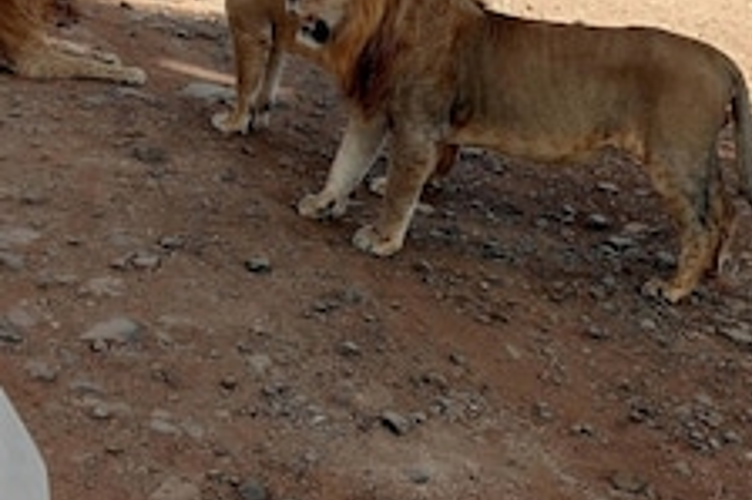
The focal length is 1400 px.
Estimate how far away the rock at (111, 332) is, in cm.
493.8
